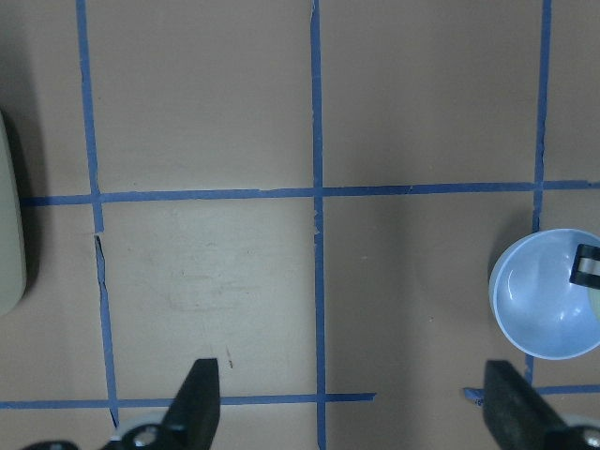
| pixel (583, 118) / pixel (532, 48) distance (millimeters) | 93 |
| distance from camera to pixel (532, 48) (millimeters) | 454 |
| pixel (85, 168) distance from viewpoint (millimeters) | 471 |
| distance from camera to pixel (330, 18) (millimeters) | 450 |
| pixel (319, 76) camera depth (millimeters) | 458 |
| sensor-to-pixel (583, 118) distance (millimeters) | 464 |
